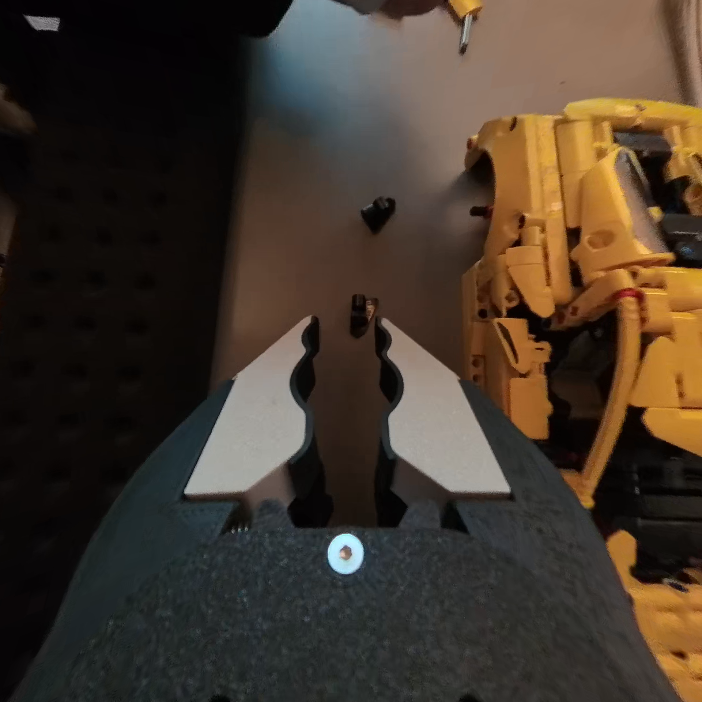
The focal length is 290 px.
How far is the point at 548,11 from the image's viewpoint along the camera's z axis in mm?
198

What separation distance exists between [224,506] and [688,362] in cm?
14.1

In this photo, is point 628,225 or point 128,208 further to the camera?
point 128,208

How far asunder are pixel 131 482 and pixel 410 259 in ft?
0.509

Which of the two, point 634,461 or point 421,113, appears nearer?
point 634,461

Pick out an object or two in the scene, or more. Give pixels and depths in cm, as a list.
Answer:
- table [304,171]: 17.3 cm
- yellow model [569,285]: 11.7 cm

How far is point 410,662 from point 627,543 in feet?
0.375

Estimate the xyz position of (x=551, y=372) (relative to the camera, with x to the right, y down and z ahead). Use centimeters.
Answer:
(9.3, 1.0, 13.7)

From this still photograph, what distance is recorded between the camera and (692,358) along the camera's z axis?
0.094 meters

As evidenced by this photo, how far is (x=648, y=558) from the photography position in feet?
0.374

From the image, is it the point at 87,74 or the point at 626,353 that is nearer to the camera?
the point at 626,353

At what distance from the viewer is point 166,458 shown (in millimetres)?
70

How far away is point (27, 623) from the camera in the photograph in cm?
11.6

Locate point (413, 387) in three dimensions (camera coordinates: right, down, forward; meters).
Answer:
(0.019, 0.011, 0.091)

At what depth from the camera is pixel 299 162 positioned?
0.570 feet

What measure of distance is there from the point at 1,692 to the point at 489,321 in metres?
0.250

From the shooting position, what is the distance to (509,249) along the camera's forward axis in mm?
122

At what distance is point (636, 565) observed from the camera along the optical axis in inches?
4.52
